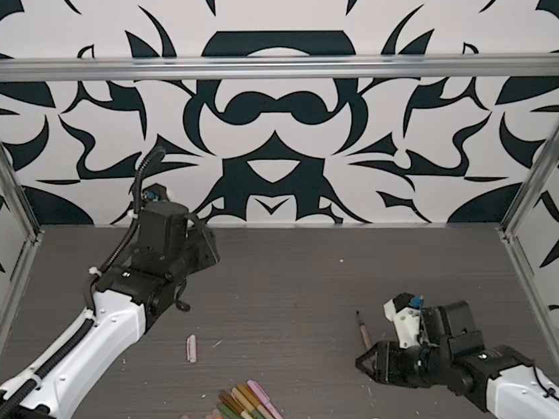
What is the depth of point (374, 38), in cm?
93.5
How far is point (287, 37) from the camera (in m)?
0.922
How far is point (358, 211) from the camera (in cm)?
125.3
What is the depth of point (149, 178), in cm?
116.8
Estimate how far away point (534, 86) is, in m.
1.007
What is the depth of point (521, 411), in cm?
56.5
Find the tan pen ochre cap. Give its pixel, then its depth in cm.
(239, 386), 95.5 cm
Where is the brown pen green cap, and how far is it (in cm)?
(234, 418), 91.5 cm
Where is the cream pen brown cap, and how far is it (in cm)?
(224, 396), 94.3 cm
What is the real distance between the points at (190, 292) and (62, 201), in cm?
60.4
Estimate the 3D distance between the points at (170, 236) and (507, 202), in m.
0.934
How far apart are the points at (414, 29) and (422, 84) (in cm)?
11.8
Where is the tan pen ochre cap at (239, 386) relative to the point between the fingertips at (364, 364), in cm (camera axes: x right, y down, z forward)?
-21.7, 5.6, 8.5
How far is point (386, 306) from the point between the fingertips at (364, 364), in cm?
11.1
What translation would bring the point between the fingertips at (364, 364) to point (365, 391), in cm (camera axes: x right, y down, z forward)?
2.2, 6.7, 8.8
